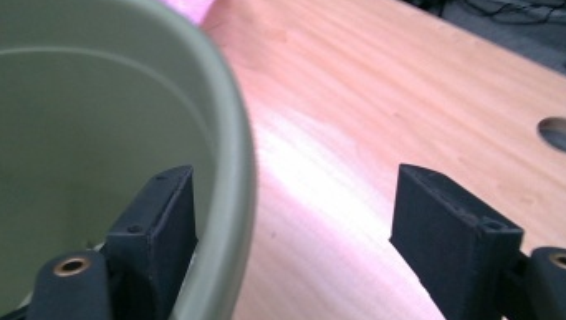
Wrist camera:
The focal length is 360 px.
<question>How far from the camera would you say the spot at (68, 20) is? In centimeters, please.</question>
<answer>Roughly 17.8 centimeters.</answer>
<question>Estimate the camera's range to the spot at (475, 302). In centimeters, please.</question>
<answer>I'd estimate 7.4 centimeters.</answer>
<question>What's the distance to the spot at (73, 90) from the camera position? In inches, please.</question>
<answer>Close to 7.8 inches.</answer>
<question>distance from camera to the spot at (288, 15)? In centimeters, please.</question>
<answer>Roughly 49.9 centimeters from the viewpoint.</answer>
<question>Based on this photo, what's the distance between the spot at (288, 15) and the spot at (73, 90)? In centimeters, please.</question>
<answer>About 36.3 centimeters, straight-line.</answer>
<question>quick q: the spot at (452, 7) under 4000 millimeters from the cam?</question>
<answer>Yes.</answer>
